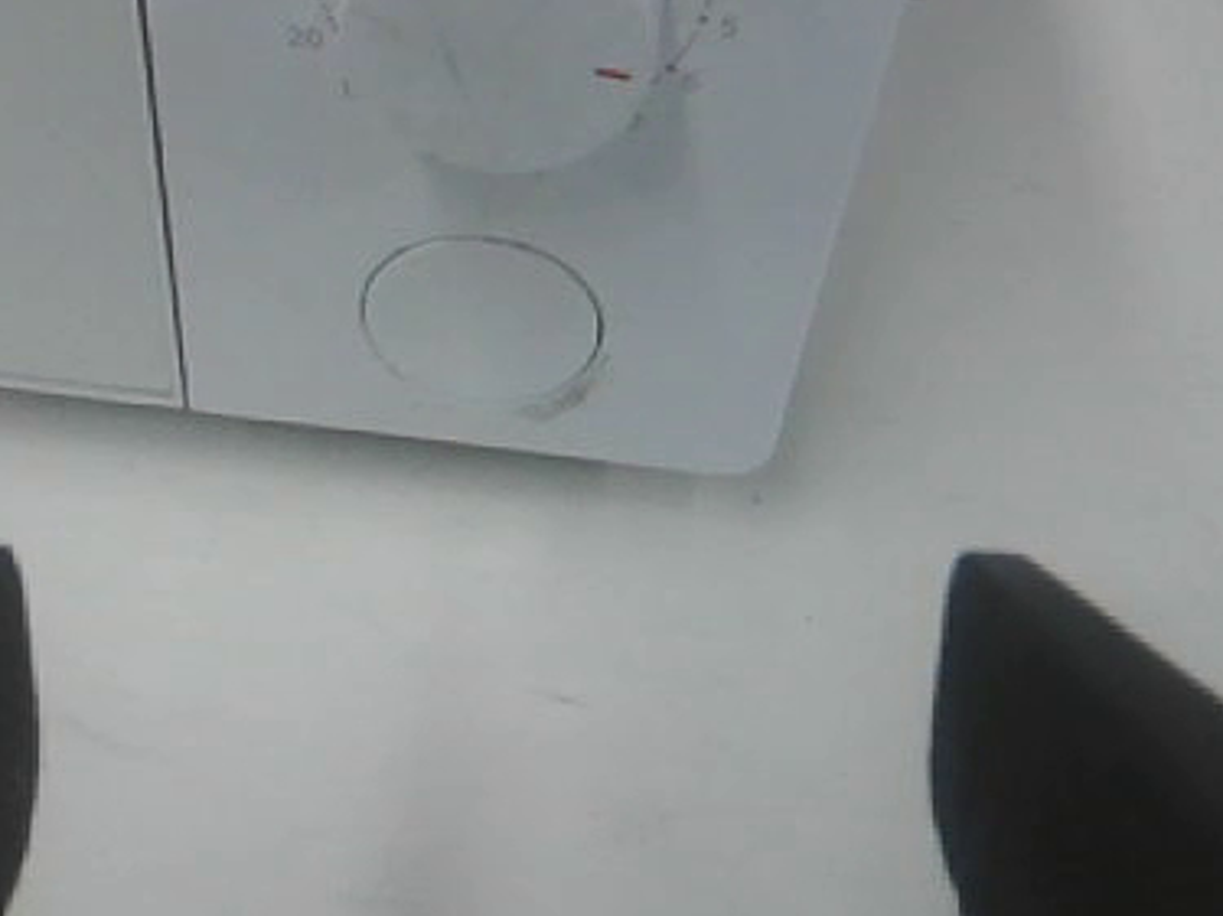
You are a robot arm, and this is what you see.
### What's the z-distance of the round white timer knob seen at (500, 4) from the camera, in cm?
Maybe 18.0 cm.

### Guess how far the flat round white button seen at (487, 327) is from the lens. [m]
I'd say 0.240 m.

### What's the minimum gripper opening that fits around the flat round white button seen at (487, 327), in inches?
Roughly 1.4 in.

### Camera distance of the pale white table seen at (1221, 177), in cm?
It's 35.1 cm away.

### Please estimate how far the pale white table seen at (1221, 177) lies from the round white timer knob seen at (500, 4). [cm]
Straight line: 23.2 cm.

